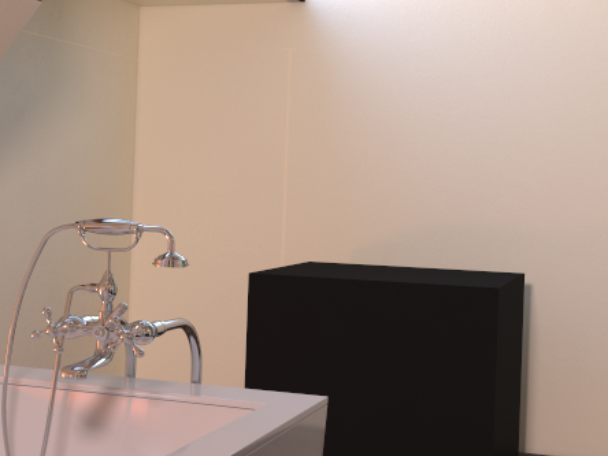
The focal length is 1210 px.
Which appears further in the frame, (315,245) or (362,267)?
(315,245)

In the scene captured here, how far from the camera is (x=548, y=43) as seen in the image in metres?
5.14

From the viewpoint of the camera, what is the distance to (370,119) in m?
5.35

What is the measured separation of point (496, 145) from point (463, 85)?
292 mm

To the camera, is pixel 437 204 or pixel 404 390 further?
pixel 437 204

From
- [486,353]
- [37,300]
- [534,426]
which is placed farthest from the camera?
[534,426]

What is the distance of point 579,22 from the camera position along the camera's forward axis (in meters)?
5.11

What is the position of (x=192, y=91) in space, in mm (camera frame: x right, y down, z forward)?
(-516, -634, 5577)

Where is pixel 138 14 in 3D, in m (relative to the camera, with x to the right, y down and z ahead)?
(-0.78, -1.01, 5.64)

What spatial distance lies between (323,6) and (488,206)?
1.14 m

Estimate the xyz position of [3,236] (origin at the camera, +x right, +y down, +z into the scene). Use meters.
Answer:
(-1.14, 0.03, 4.52)

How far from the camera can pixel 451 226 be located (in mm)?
5269

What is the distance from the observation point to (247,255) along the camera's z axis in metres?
5.52

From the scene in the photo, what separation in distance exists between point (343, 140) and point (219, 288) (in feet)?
2.90

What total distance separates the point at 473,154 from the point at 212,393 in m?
2.92

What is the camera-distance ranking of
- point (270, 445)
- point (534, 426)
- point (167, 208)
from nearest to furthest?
point (270, 445)
point (534, 426)
point (167, 208)

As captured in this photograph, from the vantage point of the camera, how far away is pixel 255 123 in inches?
216

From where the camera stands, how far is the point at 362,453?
4.27 meters

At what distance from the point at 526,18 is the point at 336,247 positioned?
4.15 feet

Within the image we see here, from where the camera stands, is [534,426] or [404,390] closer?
[404,390]

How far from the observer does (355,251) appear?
17.7 feet

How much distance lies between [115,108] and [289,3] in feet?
3.01

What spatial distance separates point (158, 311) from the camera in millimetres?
5653
